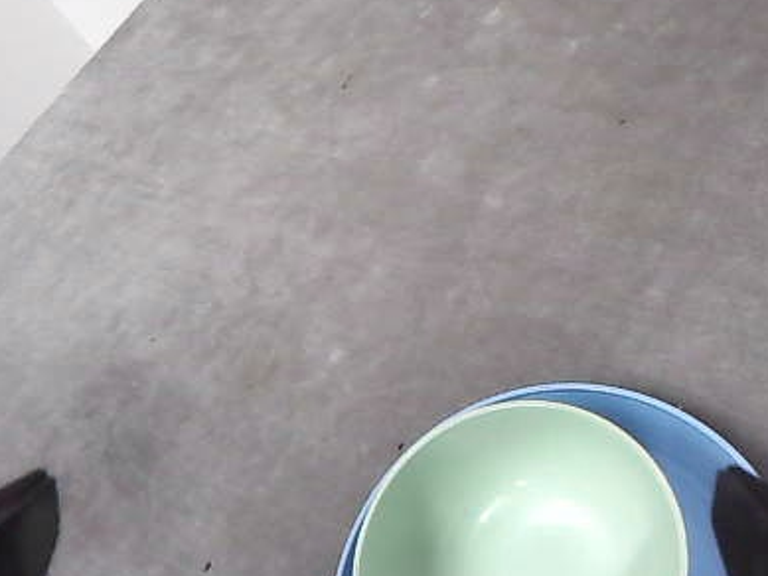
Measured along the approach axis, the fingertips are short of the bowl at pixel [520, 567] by 22cm.
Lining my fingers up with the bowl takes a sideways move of 6cm to the right.
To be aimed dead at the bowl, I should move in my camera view down.
